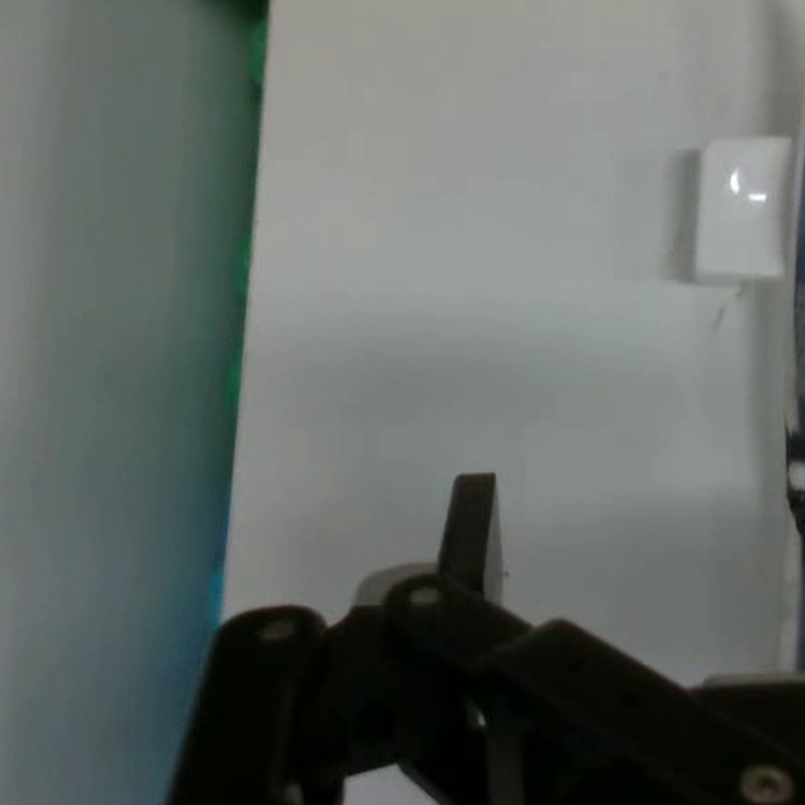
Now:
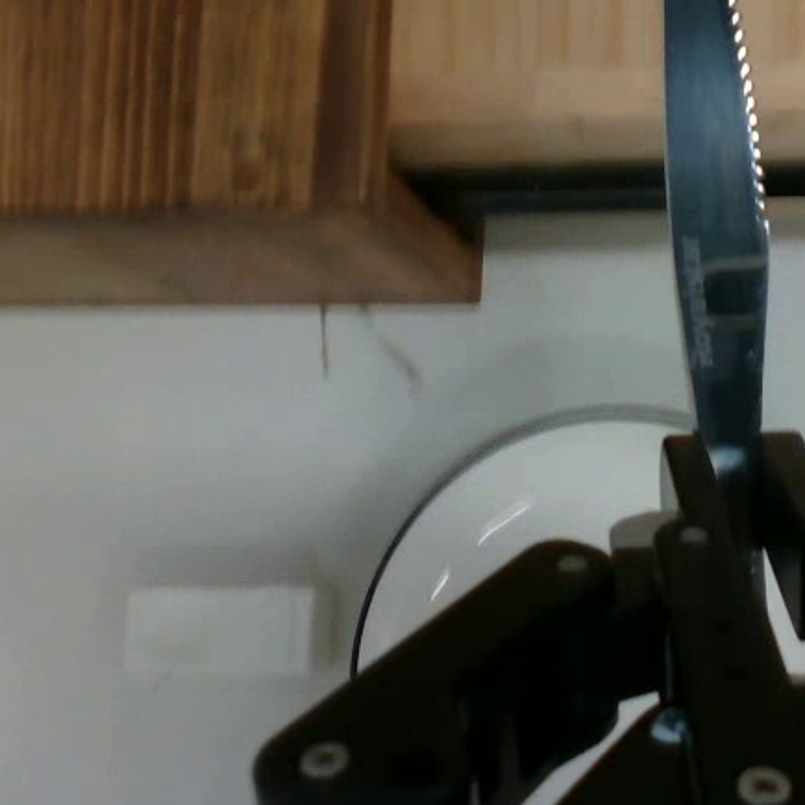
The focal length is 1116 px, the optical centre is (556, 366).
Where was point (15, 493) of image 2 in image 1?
[476, 31]
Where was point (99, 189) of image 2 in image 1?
out of view
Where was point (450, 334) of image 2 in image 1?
out of view
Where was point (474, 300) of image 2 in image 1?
out of view
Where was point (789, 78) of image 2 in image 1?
out of view
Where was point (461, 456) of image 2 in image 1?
out of view
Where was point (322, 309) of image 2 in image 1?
out of view
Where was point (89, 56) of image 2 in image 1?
out of view
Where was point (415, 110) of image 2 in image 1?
out of view
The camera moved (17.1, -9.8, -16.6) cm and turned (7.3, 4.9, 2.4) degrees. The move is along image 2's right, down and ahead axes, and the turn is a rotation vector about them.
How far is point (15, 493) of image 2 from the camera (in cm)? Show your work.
In image 1: (476, 31)
Lens distortion: small
With the camera's turn undone = (476, 31) rotated by (-7.3, -4.9, -2.4) degrees = (372, 184)
Parallax in x = 372 - 15 = 357 px
Pixels from centre = 372 - 556 = -184 px
Depth = (focal length * move right - pixels from centre * move ahead) / parallax = (1116 * 17.1 - (-184) * (-16.6)) / 357 = (19083.6 - 3054.4) / 357 = 16029.2 / 357 = 44.9 cm
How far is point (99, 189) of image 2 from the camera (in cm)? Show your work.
In image 1: out of view, so can't triangulate
Depth by eye: about 31.0 cm
